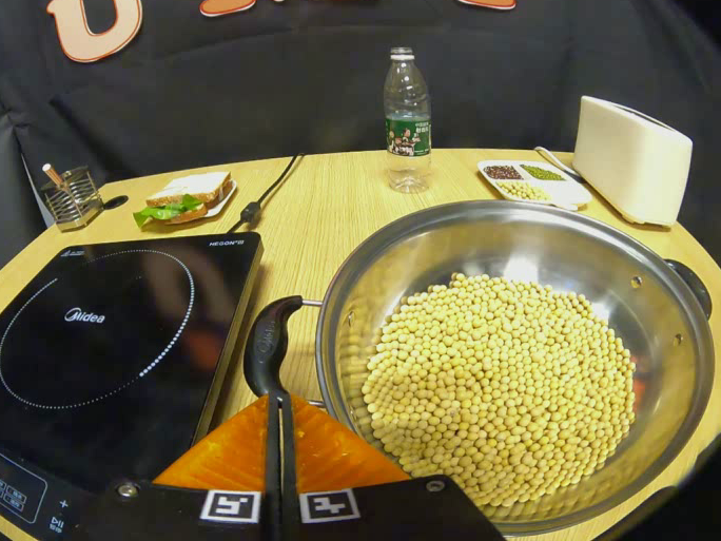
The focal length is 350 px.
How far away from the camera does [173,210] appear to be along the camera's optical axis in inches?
14.81

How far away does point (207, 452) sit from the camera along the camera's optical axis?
3.46 inches

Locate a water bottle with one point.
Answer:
(407,119)

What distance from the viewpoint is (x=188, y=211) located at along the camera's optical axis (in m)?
0.384

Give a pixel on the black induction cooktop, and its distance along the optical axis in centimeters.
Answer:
(105, 341), 18.4 centimeters

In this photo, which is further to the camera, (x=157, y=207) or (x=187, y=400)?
(x=157, y=207)

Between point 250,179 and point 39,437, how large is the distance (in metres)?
0.522

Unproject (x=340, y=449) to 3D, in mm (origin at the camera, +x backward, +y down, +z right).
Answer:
(-101, 69, -3)

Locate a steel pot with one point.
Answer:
(654,330)

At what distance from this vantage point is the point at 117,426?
0.135 m

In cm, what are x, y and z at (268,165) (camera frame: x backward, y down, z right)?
(-59.7, -22.9, -16.9)

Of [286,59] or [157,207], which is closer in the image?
[157,207]

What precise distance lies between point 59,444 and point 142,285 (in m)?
0.165

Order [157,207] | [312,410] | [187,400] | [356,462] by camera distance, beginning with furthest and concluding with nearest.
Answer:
[157,207]
[187,400]
[312,410]
[356,462]

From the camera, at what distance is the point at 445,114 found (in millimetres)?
634

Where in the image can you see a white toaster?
(632, 158)

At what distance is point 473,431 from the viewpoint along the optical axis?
182 millimetres

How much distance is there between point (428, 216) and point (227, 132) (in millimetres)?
559

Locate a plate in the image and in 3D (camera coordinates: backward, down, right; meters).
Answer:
(219, 206), at (-0.428, -0.101, -0.191)

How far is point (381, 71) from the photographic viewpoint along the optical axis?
568mm

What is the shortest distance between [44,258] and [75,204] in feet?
0.382

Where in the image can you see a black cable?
(269, 188)

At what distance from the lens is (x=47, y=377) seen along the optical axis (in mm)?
148
